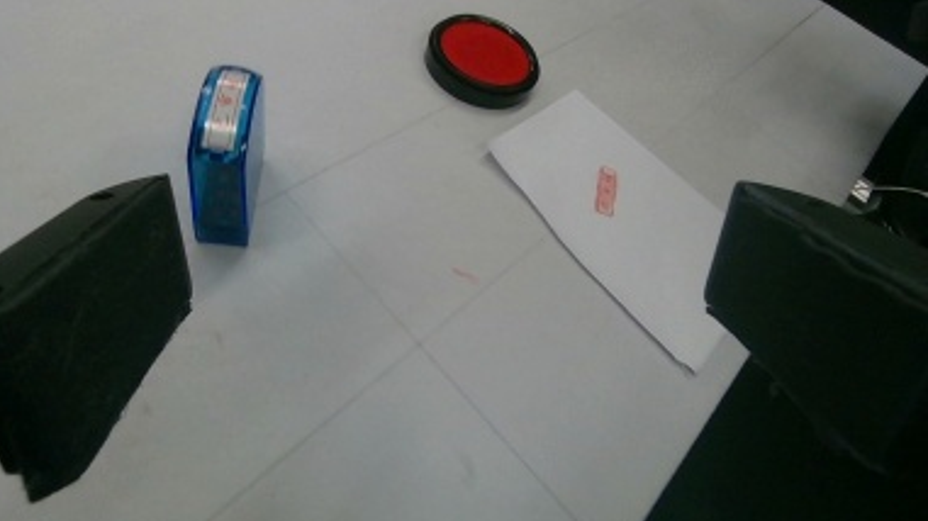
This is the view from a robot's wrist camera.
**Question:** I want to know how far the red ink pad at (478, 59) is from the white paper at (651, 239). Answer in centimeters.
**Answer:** Close to 14.0 centimetres.

